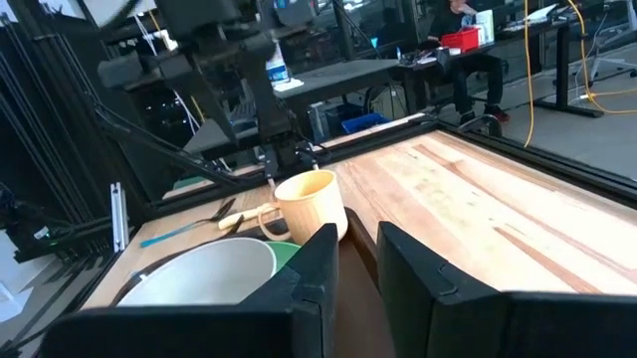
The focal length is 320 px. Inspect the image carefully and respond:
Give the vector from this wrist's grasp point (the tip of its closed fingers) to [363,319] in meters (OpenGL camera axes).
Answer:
(0.028, -0.121, -0.211)

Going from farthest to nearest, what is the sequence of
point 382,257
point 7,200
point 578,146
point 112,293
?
point 578,146 > point 7,200 > point 112,293 > point 382,257

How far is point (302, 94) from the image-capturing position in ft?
3.464

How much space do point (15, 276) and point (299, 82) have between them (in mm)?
3003

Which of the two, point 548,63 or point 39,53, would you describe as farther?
point 548,63

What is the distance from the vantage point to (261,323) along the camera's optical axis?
35 mm

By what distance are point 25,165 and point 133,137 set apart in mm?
2499

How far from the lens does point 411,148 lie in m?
0.713

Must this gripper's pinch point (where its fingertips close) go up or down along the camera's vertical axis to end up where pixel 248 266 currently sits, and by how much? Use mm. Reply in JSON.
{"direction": "down", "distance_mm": 82}

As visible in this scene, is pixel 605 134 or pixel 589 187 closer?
pixel 589 187

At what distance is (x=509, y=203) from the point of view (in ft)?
1.427

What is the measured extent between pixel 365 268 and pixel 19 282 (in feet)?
11.394

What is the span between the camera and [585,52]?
334.7cm

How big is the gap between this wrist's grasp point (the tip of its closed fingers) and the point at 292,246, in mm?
309

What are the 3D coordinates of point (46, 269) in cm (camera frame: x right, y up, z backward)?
(-251.6, -81.9, -289.1)

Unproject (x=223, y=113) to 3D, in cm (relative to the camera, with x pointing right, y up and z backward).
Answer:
(-9.2, 6.0, -29.5)

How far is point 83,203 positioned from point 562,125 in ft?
13.538

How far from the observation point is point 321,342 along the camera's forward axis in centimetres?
6.2

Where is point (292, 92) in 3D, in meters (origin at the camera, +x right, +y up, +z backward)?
(-0.110, 0.293, -1.096)

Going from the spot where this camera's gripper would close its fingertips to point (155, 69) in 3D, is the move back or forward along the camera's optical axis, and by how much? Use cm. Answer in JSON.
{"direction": "forward", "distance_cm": 15.7}

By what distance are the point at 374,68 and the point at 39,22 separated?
2.990 feet

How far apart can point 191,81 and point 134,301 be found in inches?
9.44

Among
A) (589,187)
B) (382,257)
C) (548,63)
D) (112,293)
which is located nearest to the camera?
(382,257)

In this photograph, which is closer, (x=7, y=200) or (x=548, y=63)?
(x=7, y=200)

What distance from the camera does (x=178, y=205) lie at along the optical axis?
2.438 ft

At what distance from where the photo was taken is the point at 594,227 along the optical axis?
0.350 meters

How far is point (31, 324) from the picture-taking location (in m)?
2.120
